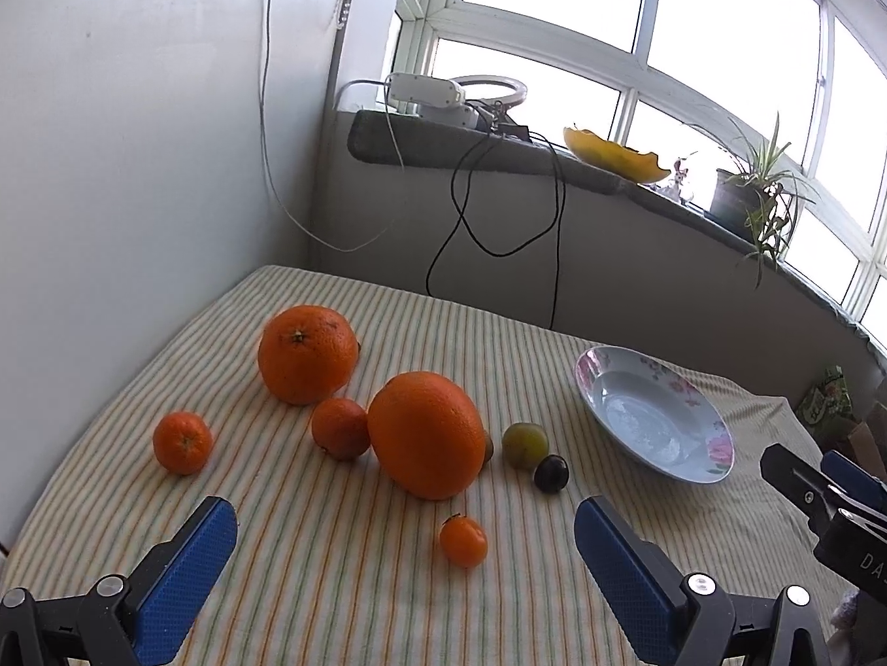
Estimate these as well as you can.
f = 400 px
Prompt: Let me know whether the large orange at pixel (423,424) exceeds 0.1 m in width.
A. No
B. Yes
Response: A

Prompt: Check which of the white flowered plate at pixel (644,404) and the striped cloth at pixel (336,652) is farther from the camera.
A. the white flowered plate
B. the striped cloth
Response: A

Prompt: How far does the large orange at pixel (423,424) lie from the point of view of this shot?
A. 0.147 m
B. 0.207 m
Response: B

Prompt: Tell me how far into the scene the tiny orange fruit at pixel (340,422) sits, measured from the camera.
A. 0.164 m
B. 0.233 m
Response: B

